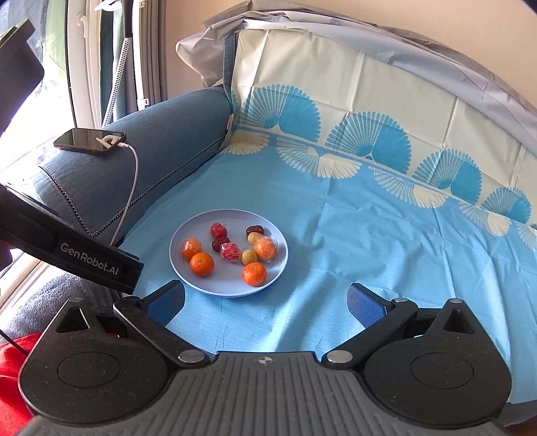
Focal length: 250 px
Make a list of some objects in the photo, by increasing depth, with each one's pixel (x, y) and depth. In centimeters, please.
black smartphone: [81, 140], 36.9 cm
orange fruit: [201, 264], 37.1 cm
orange fruit: [254, 274], 37.1 cm
white round plate: [226, 280], 38.1 cm
orange fruit: [191, 247], 38.9 cm
red wrapped candy: [230, 252], 40.1 cm
orange fruit: [265, 249], 40.7 cm
dark red date: [216, 244], 42.3 cm
red wrapped candy: [217, 230], 43.7 cm

